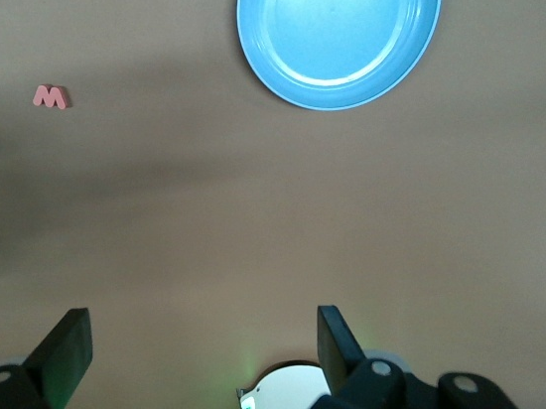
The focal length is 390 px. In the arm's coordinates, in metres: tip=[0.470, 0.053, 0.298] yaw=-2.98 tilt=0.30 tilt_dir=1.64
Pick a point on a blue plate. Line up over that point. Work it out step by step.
Blue plate: pixel (340, 9)
Going straight down, the gripper lands at: (225, 119)
Gap right in the image ≈ 0.116 m
Gap up in the image ≈ 0.117 m
Image right, in the arm's axes = (cos(yaw), sin(yaw)) = (cos(-2.98), sin(-2.98)) = (-0.987, -0.161)
Image up, in the arm's axes = (-sin(yaw), cos(yaw)) = (0.161, -0.987)
Move = gap right · image right + gap up · image up = 0.116 · (-0.987, -0.161) + 0.117 · (0.161, -0.987) = (-0.096, -0.134) m
New position = tip + move = (0.470, 0.053) + (-0.096, -0.134) = (0.374, -0.081) m
Distance to move = √((-0.096)² + (-0.134)²) = 0.165 m
Lined up before moving (within 0.02 m)? 0.165 ≥ 0.02, so no
